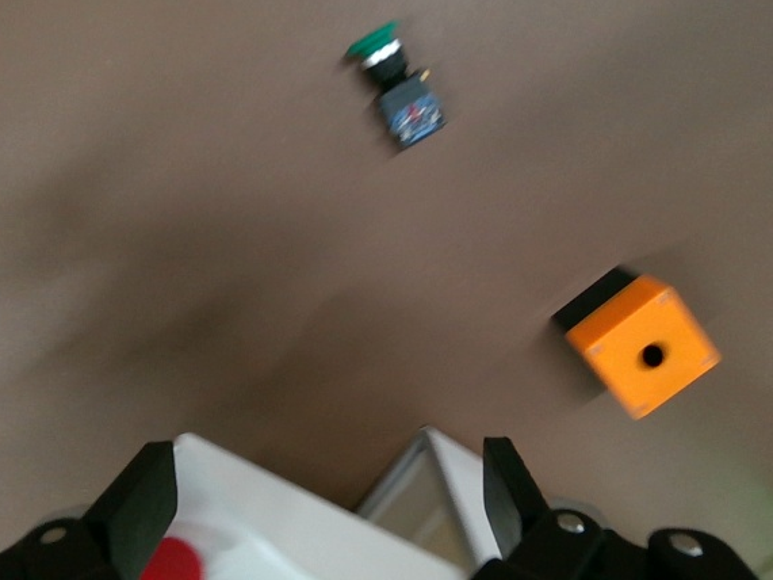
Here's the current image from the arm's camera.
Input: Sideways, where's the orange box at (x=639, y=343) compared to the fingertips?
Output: Right: 21.1 cm
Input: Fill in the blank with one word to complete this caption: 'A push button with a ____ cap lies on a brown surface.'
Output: green
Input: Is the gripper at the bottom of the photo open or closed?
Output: open
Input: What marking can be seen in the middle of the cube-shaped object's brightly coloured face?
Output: a round black hole
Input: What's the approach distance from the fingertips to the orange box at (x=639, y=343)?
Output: ~20.8 cm
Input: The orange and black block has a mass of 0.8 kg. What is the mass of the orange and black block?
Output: 0.8 kg
